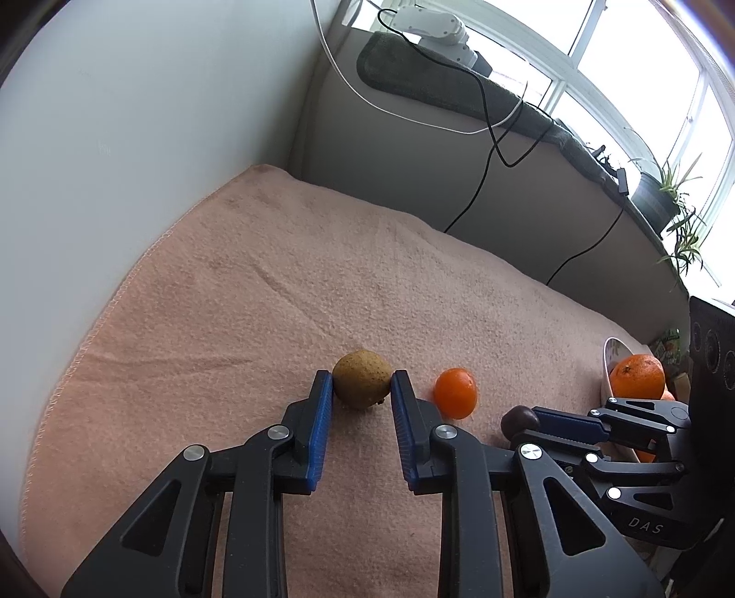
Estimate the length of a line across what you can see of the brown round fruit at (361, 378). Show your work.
Real size ≈ 2.7 cm
Edge pixels: (356, 408), (366, 350)
Apparent size = √((366 − 356)² + (408 − 350)²) = 59 px
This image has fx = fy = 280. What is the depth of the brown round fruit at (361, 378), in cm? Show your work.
Depth = focal length × real size ÷ apparent size = 280 × 2.7 ÷ 59 = 12.8 cm
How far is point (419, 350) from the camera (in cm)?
17.0
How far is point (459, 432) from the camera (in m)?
0.077
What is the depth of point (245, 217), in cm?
19.3
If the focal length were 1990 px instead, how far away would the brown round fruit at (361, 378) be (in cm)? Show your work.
Depth = focal length × real size ÷ apparent size = 1990 × 2.7 ÷ 59 = 91.1 cm
